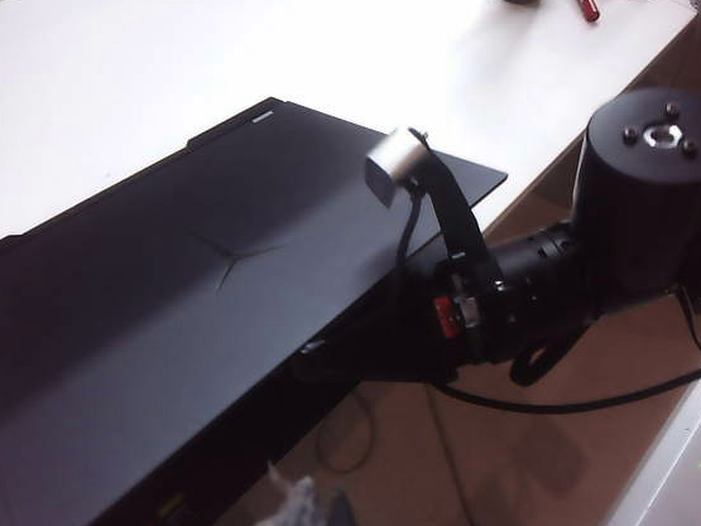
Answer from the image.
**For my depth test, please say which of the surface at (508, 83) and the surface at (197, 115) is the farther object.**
The surface at (508, 83), I'd say.

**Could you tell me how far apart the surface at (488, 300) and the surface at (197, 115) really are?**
Somewhere around 39.6 cm.

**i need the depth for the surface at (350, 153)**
Close to 44.9 cm.

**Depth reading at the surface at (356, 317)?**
30.8 cm from the camera.

